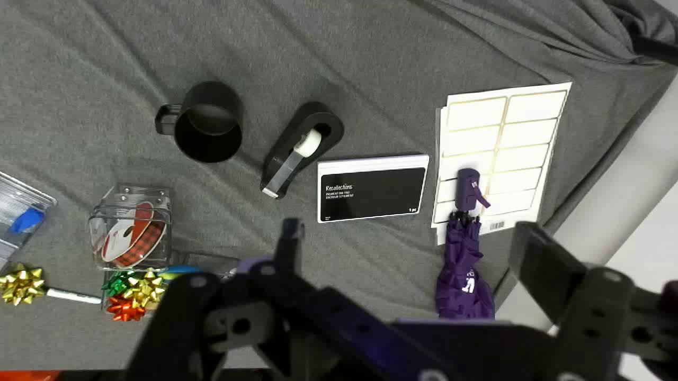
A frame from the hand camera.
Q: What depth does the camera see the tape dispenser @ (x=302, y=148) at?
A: About 59.2 centimeters.
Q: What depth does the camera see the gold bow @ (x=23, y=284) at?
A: About 65.3 centimeters.
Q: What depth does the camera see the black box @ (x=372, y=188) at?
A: About 70.0 centimeters.
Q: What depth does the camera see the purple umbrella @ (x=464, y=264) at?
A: About 81.1 centimeters.
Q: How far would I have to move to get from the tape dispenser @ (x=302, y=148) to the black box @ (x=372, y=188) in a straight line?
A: About 17.0 centimeters.
